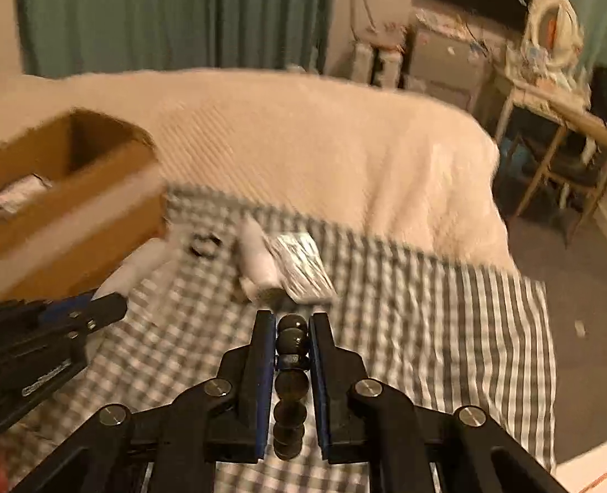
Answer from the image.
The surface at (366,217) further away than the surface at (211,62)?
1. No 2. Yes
1.
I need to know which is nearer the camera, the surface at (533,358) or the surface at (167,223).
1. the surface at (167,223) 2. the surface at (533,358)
2.
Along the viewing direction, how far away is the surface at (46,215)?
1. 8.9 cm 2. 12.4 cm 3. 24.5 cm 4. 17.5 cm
3.
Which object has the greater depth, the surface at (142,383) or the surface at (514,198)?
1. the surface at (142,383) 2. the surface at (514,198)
2.
